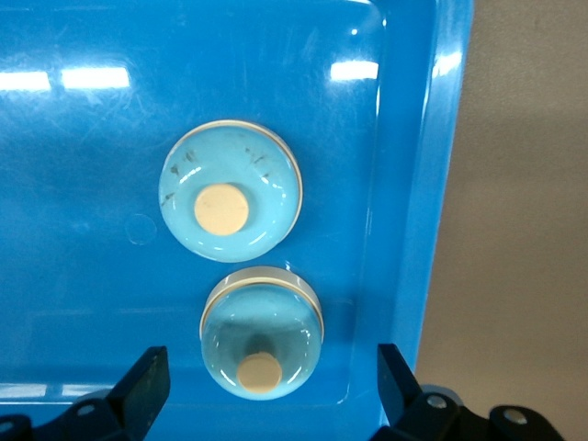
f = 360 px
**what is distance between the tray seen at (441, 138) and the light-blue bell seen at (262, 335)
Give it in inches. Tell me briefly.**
They're about 4.4 inches apart.

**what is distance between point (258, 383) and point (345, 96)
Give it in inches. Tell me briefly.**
They're about 5.2 inches apart.

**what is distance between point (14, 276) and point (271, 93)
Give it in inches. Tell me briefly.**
They're about 6.4 inches apart.

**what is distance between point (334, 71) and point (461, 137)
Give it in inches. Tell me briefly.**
They're about 2.7 inches apart.

